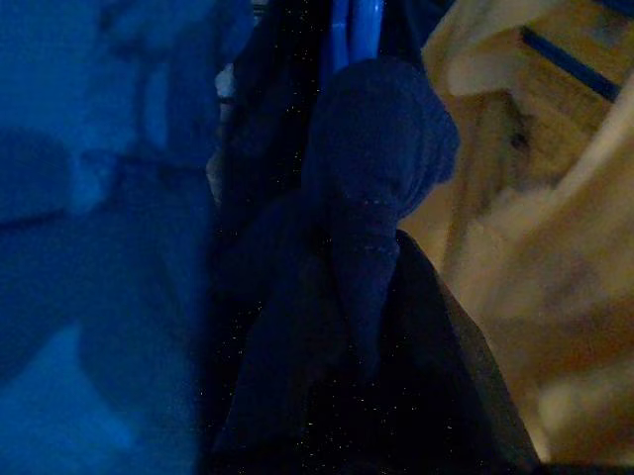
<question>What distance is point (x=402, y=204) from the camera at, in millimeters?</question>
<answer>Roughly 76 millimeters from the viewpoint.</answer>
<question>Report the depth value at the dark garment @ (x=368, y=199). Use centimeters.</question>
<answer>Depth: 7 centimeters.</answer>
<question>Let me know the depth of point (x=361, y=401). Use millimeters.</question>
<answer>Depth: 65 millimeters.</answer>
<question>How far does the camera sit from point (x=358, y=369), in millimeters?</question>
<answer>66 millimeters or so.</answer>
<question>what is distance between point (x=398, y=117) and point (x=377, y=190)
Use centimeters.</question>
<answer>Approximately 2 centimeters.</answer>
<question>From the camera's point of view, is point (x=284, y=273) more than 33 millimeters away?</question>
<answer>Yes.</answer>
